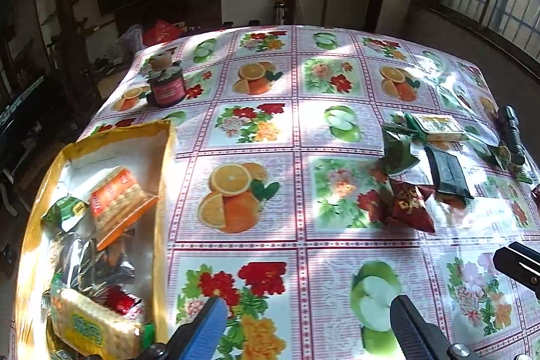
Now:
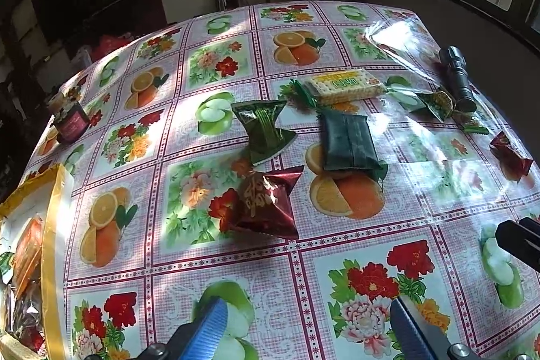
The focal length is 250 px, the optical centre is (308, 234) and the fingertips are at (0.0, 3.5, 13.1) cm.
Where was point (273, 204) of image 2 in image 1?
[424, 208]
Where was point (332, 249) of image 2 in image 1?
[447, 249]
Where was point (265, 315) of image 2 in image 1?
[409, 290]
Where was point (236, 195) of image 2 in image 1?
[378, 195]
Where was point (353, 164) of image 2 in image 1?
[455, 191]
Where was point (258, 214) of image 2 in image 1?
[412, 213]
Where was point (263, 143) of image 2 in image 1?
[398, 160]
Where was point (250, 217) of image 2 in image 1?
[406, 214]
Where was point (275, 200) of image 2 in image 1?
[424, 206]
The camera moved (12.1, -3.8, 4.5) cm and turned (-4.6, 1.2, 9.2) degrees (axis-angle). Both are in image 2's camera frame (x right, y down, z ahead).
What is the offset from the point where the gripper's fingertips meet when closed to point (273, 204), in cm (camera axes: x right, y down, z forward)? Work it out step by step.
Same point in image 1: (424, 208)
Lens distortion: too large to triangulate
Depth by eye ≈ 16.8 cm
Right of the camera = (x - centre x) · depth / focal length = (273 - 308) · 16.8 / 250 = -2.4 cm
Down from the camera = (y - centre y) · depth / focal length = (204 - 234) · 16.8 / 250 = -2.0 cm
From the fingertips = (right, down, depth) - fingertips = (-2.4, -2.0, 16.8) - (0.0, 3.5, 13.1) = (-2.4, -5.5, 3.7) cm
Between the fingers? no
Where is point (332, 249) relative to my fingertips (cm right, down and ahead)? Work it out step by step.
Same point in image 1: (447, 249)
Lens distortion: too large to triangulate
Depth by eye ≈ 18.8 cm
Right of the camera = (x - centre x) · depth / focal length = (332 - 308) · 18.8 / 250 = 1.8 cm
Down from the camera = (y - centre y) · depth / focal length = (249 - 234) · 18.8 / 250 = 1.1 cm
From the fingertips = (right, down, depth) - fingertips = (1.8, 1.1, 18.8) - (0.0, 3.5, 13.1) = (1.8, -2.4, 5.7) cm
Between the fingers? no
